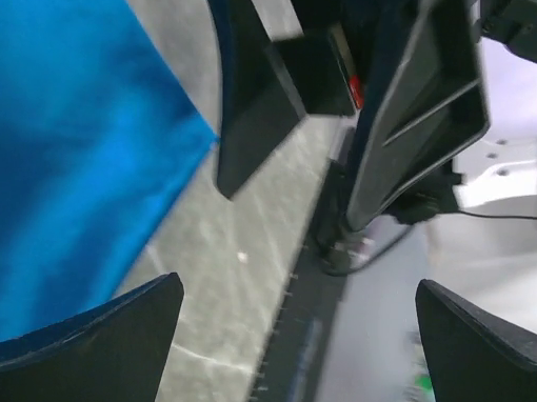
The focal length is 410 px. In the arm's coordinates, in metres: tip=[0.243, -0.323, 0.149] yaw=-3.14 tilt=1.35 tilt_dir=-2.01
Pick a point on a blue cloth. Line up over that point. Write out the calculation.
Blue cloth: at (93, 139)
Going straight down, the gripper lands at: (72, 292)
Error right in the image: about -0.002 m
Error up in the image: about 0.083 m
Image right, in the arm's axes = (cos(yaw), sin(yaw)) = (cos(-3.14), sin(-3.14)) = (-1.000, -0.002)
Image up, in the arm's axes = (-sin(yaw), cos(yaw)) = (0.002, -1.000)
Move = error right * image right + error up * image up = -0.002 * (-1.000, -0.002) + 0.083 * (0.002, -1.000) = (0.002, -0.083) m
Goal = tip + move = (0.243, -0.323) + (0.002, -0.083) = (0.245, -0.406) m
Distance to move = sqrt(0.002^2 + (-0.083)^2) = 0.083 m
Already lined up (within 0.02 m)? 0.083 >= 0.02, so no
